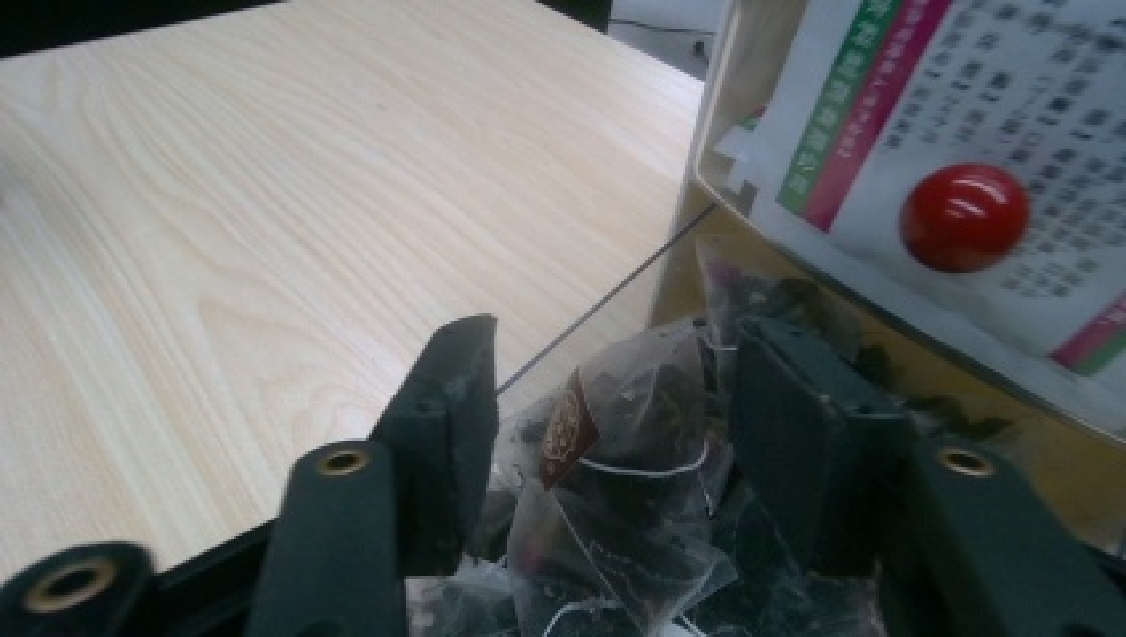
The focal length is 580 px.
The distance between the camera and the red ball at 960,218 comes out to 9 cm.
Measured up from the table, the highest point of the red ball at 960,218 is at 15 cm.
